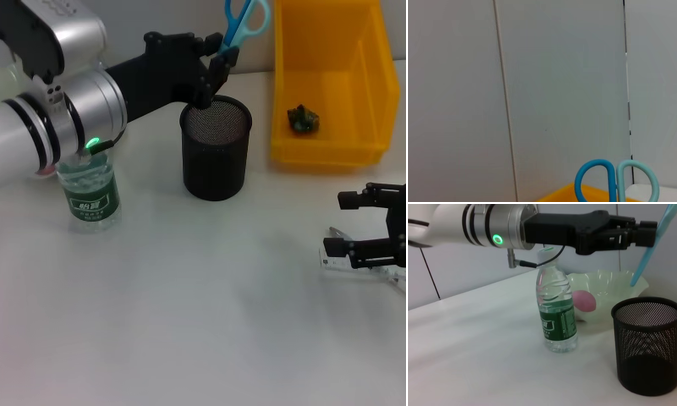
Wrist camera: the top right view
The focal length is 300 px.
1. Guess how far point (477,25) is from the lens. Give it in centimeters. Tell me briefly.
Point (477,25) is at a depth of 35.5 cm.
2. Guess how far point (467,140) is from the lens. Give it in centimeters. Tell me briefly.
Point (467,140) is at a depth of 34.3 cm.
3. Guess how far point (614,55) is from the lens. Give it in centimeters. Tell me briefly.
Point (614,55) is at a depth of 64.9 cm.
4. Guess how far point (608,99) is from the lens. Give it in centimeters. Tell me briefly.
Point (608,99) is at a depth of 62.9 cm.
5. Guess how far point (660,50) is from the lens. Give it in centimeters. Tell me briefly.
Point (660,50) is at a depth of 66.2 cm.
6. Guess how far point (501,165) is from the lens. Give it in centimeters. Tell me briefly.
Point (501,165) is at a depth of 38.5 cm.
